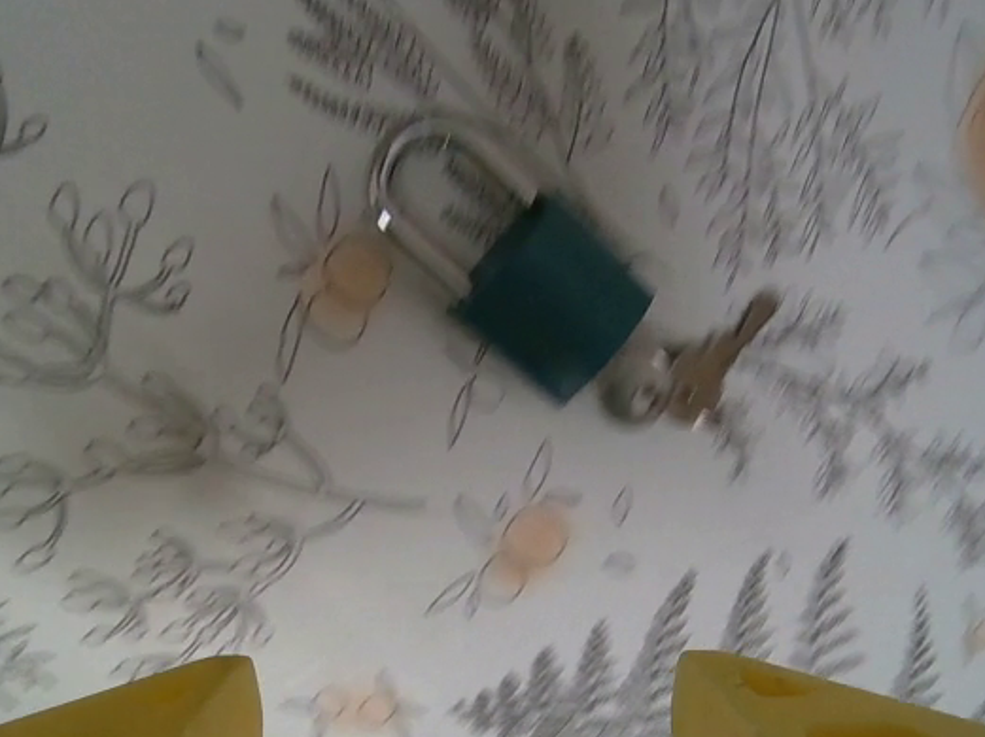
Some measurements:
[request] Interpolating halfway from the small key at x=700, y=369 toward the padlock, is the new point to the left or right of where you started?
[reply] Left
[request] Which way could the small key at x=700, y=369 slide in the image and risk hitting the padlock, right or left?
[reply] Left
